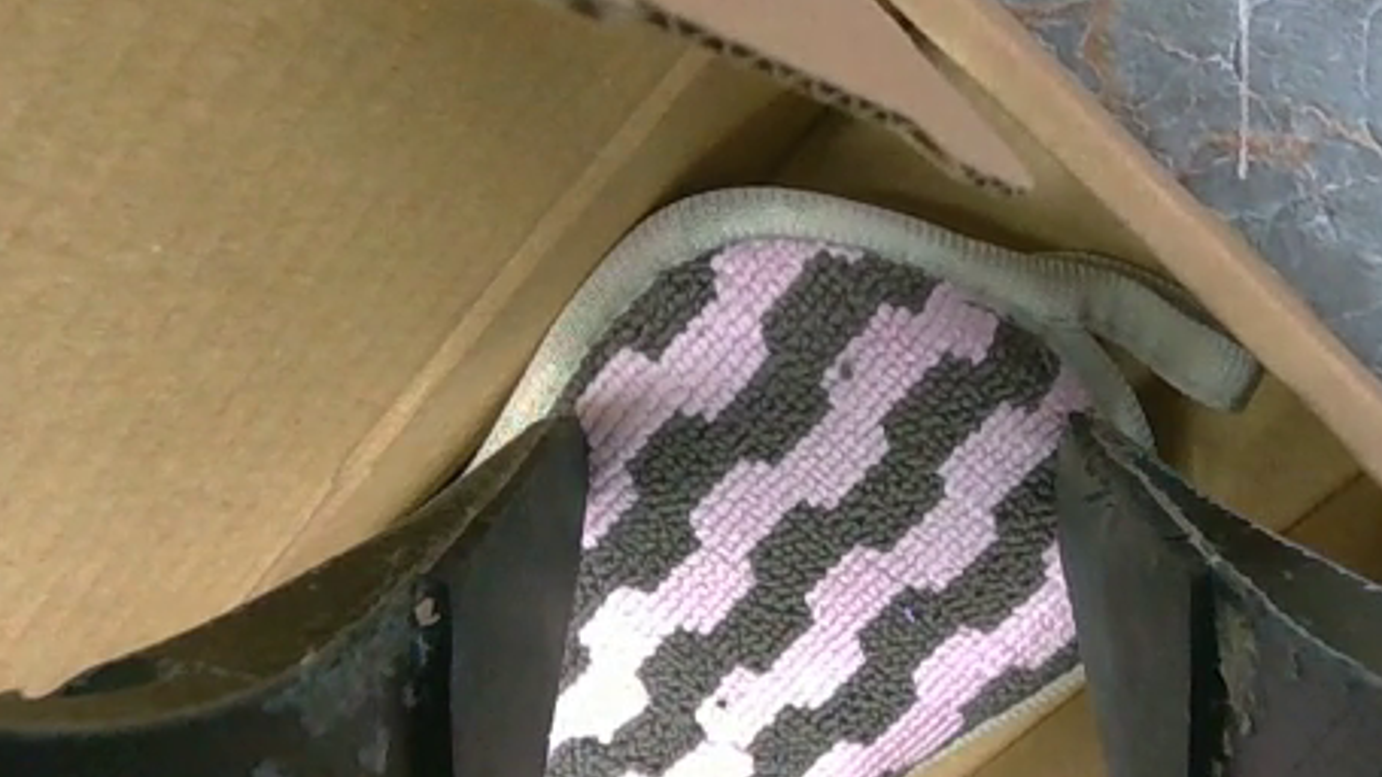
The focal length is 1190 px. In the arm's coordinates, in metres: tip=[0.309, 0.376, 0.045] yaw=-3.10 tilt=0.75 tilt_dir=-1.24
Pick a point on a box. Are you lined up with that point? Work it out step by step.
Box: pixel (156, 150)
Where the gripper would land if lowered straight down: (818, 447)
Offset right in the picture ≈ -0.039 m
Offset up in the picture ≈ 0.040 m
Picture right, in the arm's axes = (cos(yaw), sin(yaw)) = (cos(-3.10), sin(-3.10)) = (-0.999, -0.042)
Picture up, in the arm's axes = (-sin(yaw), cos(yaw)) = (0.042, -0.999)
Move = offset right × picture right + offset up × picture up = -0.039 × (-0.999, -0.042) + 0.040 × (0.042, -0.999) = (0.041, -0.038) m
Goal = tip + move = (0.309, 0.376) + (0.041, -0.038) = (0.350, 0.338) m
Length of the move = √(0.041² + (-0.038)²) = 0.056 m
Lined up (within 0.02 m)? 0.056 ≥ 0.02, so no
